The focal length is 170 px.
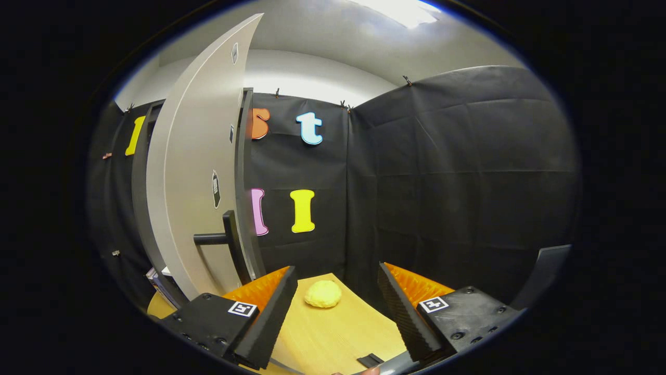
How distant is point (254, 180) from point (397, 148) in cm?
75.4

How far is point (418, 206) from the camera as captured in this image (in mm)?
682

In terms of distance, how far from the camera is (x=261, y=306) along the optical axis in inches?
2.89

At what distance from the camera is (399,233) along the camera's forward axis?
2.488 feet

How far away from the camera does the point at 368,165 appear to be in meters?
0.954

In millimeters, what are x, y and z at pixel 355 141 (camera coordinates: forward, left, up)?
(1048, -128, 368)

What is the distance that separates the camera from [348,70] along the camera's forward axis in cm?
115.0

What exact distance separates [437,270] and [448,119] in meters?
0.742

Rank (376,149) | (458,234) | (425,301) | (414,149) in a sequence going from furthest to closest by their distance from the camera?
1. (376,149)
2. (414,149)
3. (458,234)
4. (425,301)

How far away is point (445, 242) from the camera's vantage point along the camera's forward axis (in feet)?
1.832

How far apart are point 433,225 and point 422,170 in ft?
0.913

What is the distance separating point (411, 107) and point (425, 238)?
70.8cm

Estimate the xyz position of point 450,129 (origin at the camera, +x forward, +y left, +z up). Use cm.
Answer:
(53.4, -47.6, 29.0)

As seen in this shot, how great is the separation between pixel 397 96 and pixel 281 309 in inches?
39.98

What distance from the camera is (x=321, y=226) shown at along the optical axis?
1014 mm

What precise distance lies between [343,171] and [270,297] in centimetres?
103.7

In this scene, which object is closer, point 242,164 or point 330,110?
point 242,164

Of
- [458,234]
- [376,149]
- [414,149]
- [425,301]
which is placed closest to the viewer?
[425,301]

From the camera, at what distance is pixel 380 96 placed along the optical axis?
84.6cm

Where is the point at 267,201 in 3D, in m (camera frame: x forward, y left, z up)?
(0.841, 0.366, -0.059)

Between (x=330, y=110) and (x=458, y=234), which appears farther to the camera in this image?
(x=330, y=110)

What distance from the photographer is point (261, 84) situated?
2.646ft
